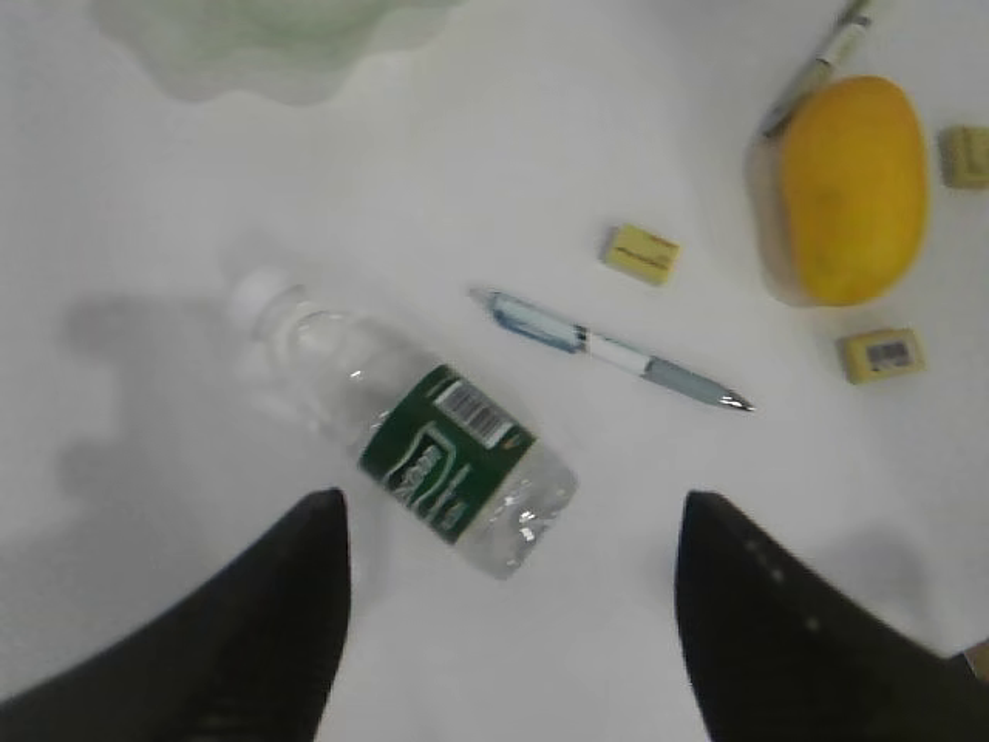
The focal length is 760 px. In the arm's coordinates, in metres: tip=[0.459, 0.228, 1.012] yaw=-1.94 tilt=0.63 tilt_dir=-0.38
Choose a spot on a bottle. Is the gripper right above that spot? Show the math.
Bottle: at (418, 425)
Going straight down, the gripper lands at: (496, 543)
Offset right in the picture: about -0.032 m
Offset up in the picture: about 0.047 m
Picture right, in the arm's axes = (cos(yaw), sin(yaw)) = (cos(-1.94), sin(-1.94)) = (-0.361, -0.933)
Picture up, in the arm's axes = (-sin(yaw), cos(yaw)) = (0.933, -0.361)
Move = offset right * picture right + offset up * picture up = -0.032 * (-0.361, -0.933) + 0.047 * (0.933, -0.361) = (0.055, 0.013) m
Goal = tip + move = (0.459, 0.228) + (0.055, 0.013) = (0.514, 0.241) m
Length of the move = sqrt(0.055^2 + 0.013^2) = 0.057 m
Lined up (within 0.02 m)? 0.057 >= 0.02, so no
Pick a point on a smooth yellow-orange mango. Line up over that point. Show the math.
Smooth yellow-orange mango: at (853, 146)
Going straight down, the gripper lands at: (496, 543)
Offset right in the picture: about 0.163 m
Offset up in the picture: about 0.180 m
Picture right, in the arm's axes = (cos(yaw), sin(yaw)) = (cos(-1.94), sin(-1.94)) = (-0.361, -0.933)
Picture up, in the arm's axes = (-sin(yaw), cos(yaw)) = (0.933, -0.361)
Move = offset right * picture right + offset up * picture up = 0.163 * (-0.361, -0.933) + 0.180 * (0.933, -0.361) = (0.109, -0.217) m
Goal = tip + move = (0.459, 0.228) + (0.109, -0.217) = (0.568, 0.011) m
Length of the move = sqrt(0.109^2 + (-0.217)^2) = 0.243 m
Already lined up (within 0.02 m)? 0.243 >= 0.02, so no
